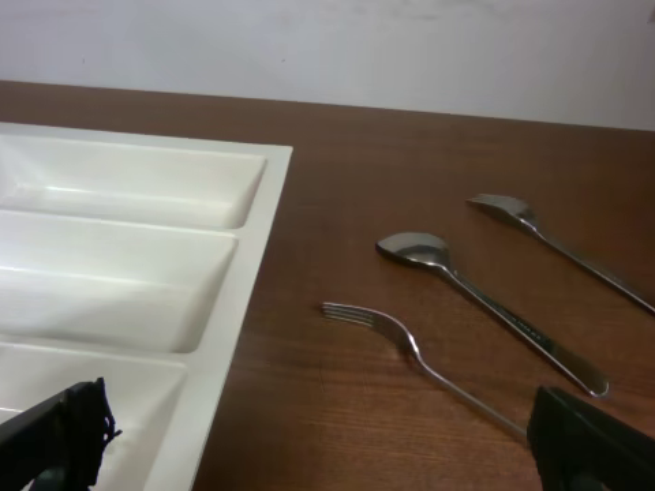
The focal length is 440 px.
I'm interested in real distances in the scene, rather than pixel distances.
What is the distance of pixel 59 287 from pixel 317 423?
0.211m

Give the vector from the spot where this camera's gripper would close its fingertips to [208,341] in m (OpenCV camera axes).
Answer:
(-0.059, 0.016, 0.134)

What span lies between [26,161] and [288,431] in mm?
329

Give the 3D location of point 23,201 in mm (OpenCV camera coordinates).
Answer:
(-270, -39, 383)

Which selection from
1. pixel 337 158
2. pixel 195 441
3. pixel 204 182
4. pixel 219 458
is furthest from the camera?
pixel 337 158

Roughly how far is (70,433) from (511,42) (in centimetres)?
59.4

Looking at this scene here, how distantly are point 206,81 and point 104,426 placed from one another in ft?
1.843

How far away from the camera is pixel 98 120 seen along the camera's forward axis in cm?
52.2

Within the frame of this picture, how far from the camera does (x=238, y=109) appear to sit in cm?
56.4

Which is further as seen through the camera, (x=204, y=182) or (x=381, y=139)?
(x=381, y=139)

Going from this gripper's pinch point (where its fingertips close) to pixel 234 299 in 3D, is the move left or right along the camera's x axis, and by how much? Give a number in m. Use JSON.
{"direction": "left", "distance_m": 0.050}

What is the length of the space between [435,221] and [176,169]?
232 millimetres

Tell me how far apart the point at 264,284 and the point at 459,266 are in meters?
0.155

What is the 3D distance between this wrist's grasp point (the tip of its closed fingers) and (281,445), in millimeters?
164

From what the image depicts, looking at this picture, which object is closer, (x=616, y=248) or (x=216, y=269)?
(x=216, y=269)

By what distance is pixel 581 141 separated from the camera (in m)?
0.548

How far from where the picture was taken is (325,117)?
22.04 inches

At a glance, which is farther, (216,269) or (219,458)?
(216,269)

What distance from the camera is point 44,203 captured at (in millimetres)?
381

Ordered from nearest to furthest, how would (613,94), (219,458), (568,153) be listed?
1. (219,458)
2. (568,153)
3. (613,94)

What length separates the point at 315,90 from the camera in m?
0.582

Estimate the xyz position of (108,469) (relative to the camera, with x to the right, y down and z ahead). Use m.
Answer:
(-0.113, 0.115, 0.223)

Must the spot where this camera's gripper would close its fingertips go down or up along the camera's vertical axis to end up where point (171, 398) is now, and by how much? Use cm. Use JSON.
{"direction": "down", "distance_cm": 4.4}

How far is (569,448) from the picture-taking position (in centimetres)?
8.1

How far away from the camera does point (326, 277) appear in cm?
34.0

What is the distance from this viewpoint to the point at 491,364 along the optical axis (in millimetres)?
287

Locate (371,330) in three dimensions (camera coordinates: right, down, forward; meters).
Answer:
(0.030, 0.058, 0.303)
